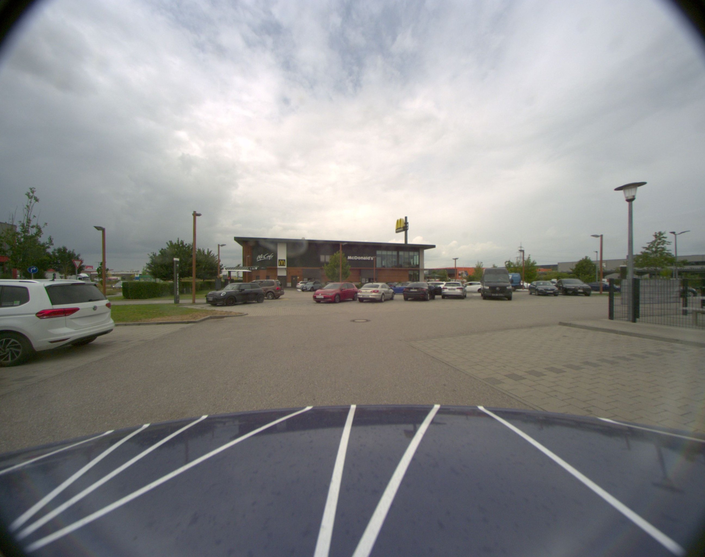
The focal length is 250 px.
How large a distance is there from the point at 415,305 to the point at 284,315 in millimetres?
8484

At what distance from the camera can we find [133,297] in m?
21.0

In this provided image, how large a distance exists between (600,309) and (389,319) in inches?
445

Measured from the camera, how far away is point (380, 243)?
5136 cm

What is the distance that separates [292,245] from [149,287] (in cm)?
2788

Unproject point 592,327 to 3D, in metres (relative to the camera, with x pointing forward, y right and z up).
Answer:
(6.86, 6.62, -1.29)

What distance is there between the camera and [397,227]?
250 feet

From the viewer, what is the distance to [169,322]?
988 cm

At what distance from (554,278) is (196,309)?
5437 centimetres

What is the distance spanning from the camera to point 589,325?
23.2 ft

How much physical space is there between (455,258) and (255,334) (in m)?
47.5

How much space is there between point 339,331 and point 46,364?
21.5 feet

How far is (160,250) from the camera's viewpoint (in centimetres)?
2878

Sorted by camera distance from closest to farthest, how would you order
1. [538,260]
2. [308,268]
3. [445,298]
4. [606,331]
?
[606,331]
[445,298]
[538,260]
[308,268]

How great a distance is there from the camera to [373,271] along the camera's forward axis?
51556 millimetres

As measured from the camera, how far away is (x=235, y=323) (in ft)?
31.8

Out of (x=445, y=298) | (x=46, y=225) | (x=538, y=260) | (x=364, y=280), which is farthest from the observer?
(x=364, y=280)

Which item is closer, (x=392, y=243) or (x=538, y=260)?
(x=538, y=260)

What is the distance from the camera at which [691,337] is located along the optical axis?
5.68 meters

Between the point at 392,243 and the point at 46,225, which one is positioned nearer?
the point at 46,225

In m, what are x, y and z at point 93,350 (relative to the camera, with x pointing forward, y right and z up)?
(6.19, -6.49, -1.73)

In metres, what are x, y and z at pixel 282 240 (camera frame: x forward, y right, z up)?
(45.98, -13.28, 7.67)

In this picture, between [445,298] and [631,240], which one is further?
[445,298]
